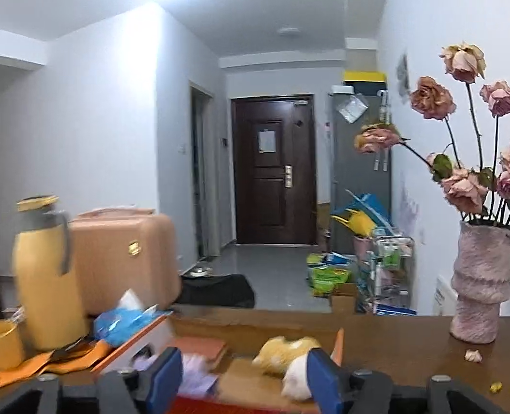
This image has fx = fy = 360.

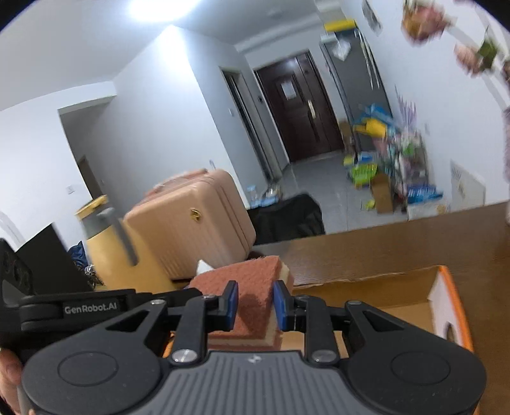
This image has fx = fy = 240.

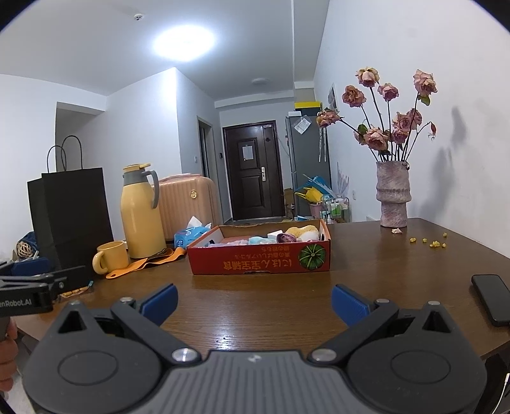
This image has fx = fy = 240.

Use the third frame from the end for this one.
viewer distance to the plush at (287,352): 0.52 m.
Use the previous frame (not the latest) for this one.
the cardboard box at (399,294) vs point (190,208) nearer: The cardboard box at (399,294).
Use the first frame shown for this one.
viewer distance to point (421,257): 1.90 m.
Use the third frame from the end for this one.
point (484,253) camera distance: 0.56 m.
